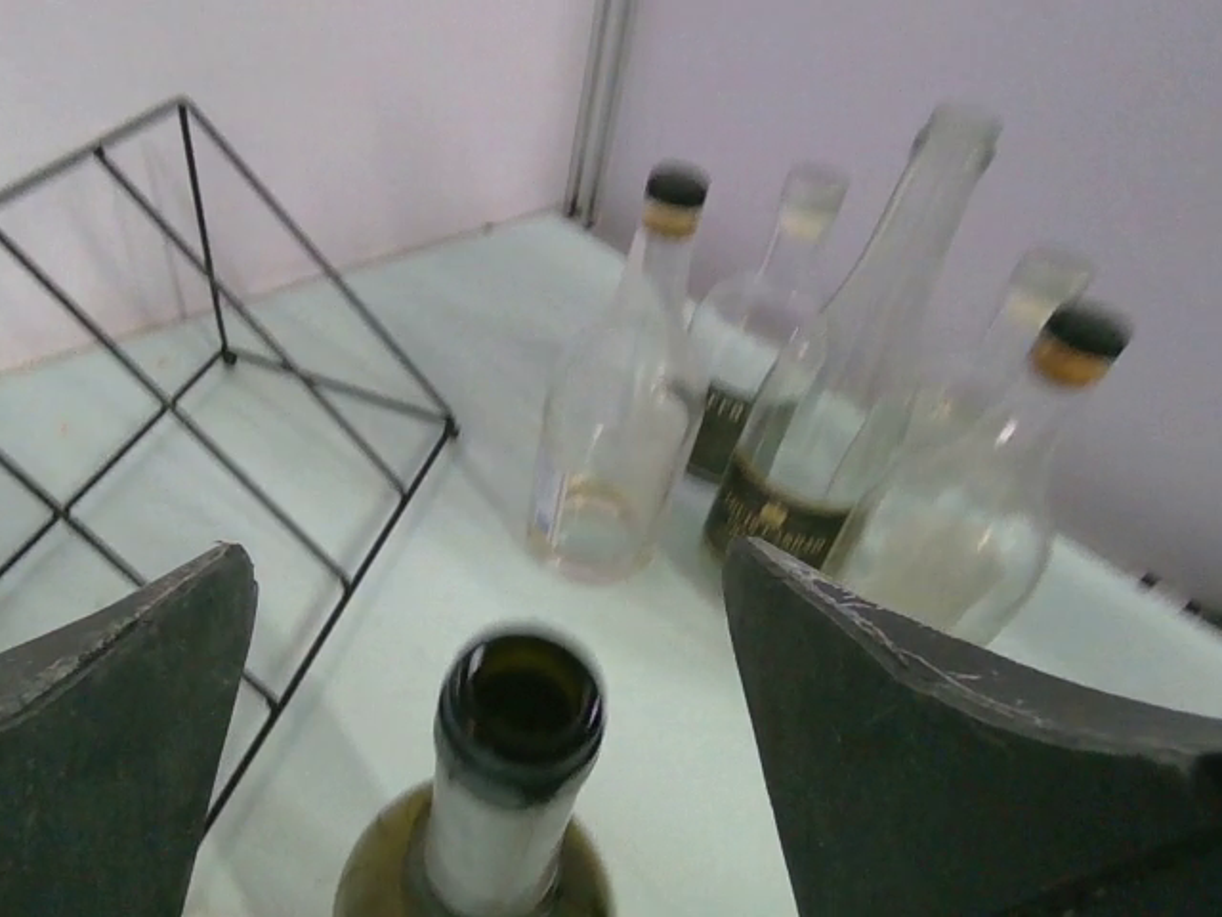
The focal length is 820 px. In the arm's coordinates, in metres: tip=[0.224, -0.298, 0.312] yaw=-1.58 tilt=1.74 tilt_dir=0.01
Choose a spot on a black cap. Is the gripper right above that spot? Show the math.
Black cap: pixel (1087, 325)
Spot straight below the gripper: (444, 808)
Error right in the picture ≈ 0.240 m
Error up in the picture ≈ 0.174 m
Picture right, in the arm's axes = (cos(yaw), sin(yaw)) = (cos(-1.58), sin(-1.58)) = (-0.009, -1.000)
Picture up, in the arm's axes = (-sin(yaw), cos(yaw)) = (1.000, -0.009)
Move = error right × picture right + error up × picture up = 0.240 × (-0.009, -1.000) + 0.174 × (1.000, -0.009) = (0.172, -0.242) m
New position = tip + move = (0.224, -0.298) + (0.172, -0.242) = (0.396, -0.540) m
Distance to move = √(0.172² + (-0.242)²) = 0.297 m
Lined up (within 0.02 m)? 0.297 ≥ 0.02, so no
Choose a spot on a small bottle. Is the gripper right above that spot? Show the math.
Small bottle: pixel (942, 553)
Spot straight below the gripper: (444, 808)
Error right in the picture ≈ 0.226 m
Error up in the picture ≈ 0.154 m
Picture right, in the arm's axes = (cos(yaw), sin(yaw)) = (cos(-1.58), sin(-1.58)) = (-0.009, -1.000)
Picture up, in the arm's axes = (-sin(yaw), cos(yaw)) = (1.000, -0.009)
Move = error right × picture right + error up × picture up = 0.226 × (-0.009, -1.000) + 0.154 × (1.000, -0.009) = (0.152, -0.227) m
New position = tip + move = (0.224, -0.298) + (0.152, -0.227) = (0.376, -0.525) m
Distance to move = √(0.152² + (-0.227)²) = 0.273 m
Lined up (within 0.02 m)? 0.273 ≥ 0.02, so no
